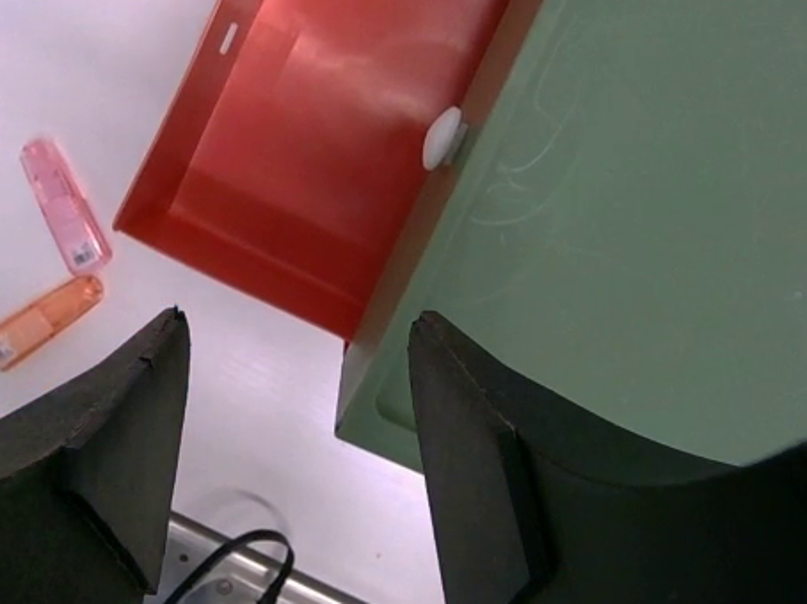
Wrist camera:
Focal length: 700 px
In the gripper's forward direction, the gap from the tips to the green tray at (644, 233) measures 4.3 centimetres.
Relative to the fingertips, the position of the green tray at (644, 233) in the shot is higher.
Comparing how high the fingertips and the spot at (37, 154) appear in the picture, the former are lower.
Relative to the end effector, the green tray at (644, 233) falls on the right.
